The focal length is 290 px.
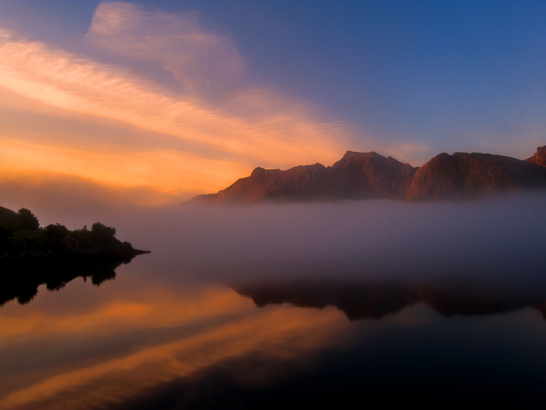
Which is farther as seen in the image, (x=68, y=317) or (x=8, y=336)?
(x=68, y=317)

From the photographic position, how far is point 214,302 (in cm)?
4388

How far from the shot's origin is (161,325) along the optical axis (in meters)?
31.8

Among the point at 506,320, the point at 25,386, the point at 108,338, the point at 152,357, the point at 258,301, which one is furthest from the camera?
the point at 258,301

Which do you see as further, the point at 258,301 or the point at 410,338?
the point at 258,301

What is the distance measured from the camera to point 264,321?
33601 millimetres

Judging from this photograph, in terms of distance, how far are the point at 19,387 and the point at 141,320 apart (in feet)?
49.5

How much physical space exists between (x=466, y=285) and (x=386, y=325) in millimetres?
37917

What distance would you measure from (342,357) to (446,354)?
9172 mm

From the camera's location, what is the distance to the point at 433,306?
40364 mm

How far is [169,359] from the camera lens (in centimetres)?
2282

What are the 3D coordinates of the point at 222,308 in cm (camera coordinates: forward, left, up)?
(4017, 689, -1450)

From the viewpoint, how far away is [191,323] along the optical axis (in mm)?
32859

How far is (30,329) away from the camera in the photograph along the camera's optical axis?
99.1 ft

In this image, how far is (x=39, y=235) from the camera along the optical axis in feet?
269

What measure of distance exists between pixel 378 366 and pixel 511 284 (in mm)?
57810

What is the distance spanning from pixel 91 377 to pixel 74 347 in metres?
7.44

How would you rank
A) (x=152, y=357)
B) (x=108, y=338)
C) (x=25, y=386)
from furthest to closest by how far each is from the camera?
(x=108, y=338) > (x=152, y=357) > (x=25, y=386)

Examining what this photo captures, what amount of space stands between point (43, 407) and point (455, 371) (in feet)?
89.3

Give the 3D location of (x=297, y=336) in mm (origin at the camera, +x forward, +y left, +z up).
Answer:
(28238, -2438, -13078)

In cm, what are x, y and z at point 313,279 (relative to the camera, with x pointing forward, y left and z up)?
(6706, -954, -1757)

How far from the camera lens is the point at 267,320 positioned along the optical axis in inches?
1350

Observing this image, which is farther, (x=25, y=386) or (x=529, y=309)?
(x=529, y=309)
